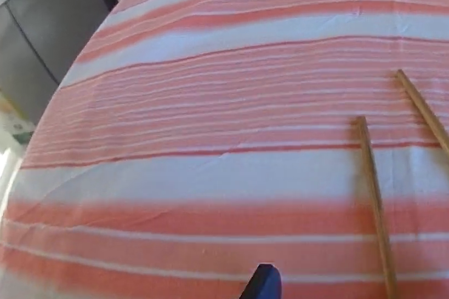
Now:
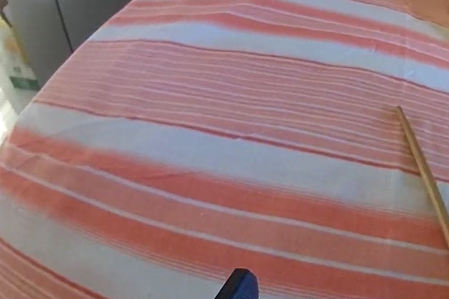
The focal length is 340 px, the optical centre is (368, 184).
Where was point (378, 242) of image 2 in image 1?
[406, 240]
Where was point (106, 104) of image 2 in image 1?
[86, 152]
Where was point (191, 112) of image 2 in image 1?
[171, 136]
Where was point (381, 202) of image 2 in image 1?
[401, 190]
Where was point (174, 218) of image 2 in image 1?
[176, 261]
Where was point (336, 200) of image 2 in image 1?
[349, 200]
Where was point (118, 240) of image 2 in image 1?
[126, 298]
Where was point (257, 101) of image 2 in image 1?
[238, 104]
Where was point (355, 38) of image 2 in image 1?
[334, 4]
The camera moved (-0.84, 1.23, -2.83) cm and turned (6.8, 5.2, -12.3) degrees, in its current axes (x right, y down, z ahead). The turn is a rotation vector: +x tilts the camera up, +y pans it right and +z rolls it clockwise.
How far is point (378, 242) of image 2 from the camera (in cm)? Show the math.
In image 1: (406, 240)
Lens distortion: small
Without the rotation = (406, 240) rotated by (-6.8, -5.2, 12.3) degrees = (358, 286)
Disparity in y = 286 − 242 = 44 px
Pixels from centre = 286 − 184 = 102 px
Depth = (focal length × move down − pixels from centre × move ahead) ÷ disparity = (340 × 1.23 − 102 × (-2.83)) ÷ 44 = (418.2 − (-288.66)) ÷ 44 = 706.86 ÷ 44 = 16.1 cm
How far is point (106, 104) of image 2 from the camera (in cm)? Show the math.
In image 1: (86, 152)
Lens distortion: too large to triangulate
Depth by eye ≈ 17.4 cm
